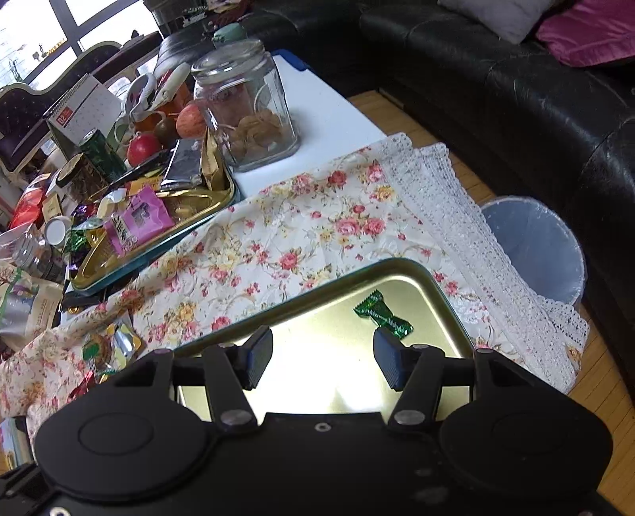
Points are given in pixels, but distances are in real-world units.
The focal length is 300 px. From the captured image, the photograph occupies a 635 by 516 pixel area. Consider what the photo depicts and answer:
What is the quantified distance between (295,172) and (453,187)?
9.14 inches

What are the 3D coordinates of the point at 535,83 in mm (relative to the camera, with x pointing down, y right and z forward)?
(-343, 407, 387)

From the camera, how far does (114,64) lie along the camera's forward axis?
134.4cm

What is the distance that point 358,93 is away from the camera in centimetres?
100.0

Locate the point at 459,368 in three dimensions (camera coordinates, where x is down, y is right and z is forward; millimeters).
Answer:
(34, 42, 81)

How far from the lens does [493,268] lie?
0.30 meters

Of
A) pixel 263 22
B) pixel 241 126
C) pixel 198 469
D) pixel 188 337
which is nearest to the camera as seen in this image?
pixel 198 469

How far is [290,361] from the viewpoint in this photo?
29.1cm

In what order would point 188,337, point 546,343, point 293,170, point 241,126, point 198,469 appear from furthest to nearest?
point 293,170 → point 241,126 → point 188,337 → point 546,343 → point 198,469

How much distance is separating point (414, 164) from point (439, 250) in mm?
132

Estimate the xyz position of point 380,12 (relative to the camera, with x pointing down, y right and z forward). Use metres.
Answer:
(-0.793, 0.175, 0.684)

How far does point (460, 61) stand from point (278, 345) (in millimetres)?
676

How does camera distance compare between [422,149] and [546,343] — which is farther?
[422,149]

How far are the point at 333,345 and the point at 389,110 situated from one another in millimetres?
927

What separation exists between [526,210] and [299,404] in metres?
0.43

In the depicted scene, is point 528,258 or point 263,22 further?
point 263,22

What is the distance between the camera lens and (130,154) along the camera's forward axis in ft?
1.51

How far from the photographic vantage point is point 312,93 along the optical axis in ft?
1.81

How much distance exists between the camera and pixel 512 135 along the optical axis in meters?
0.49

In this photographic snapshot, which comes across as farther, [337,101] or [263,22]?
[263,22]

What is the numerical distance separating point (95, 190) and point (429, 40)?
32.68 inches

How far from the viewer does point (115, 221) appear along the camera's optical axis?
0.35 m

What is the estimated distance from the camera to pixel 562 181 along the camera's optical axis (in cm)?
41.7
